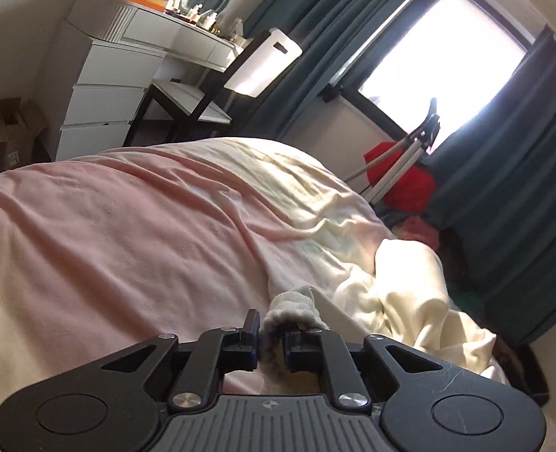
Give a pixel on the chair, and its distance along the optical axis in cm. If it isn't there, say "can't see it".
(x=207, y=99), 119.9 cm
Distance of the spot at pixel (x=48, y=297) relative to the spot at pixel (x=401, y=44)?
~213.9 cm
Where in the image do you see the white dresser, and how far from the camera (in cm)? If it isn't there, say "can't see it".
(x=109, y=80), 87.5 cm
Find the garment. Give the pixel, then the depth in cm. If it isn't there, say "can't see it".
(x=413, y=289), 39.3 cm
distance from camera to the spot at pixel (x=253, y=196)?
~38.5 cm
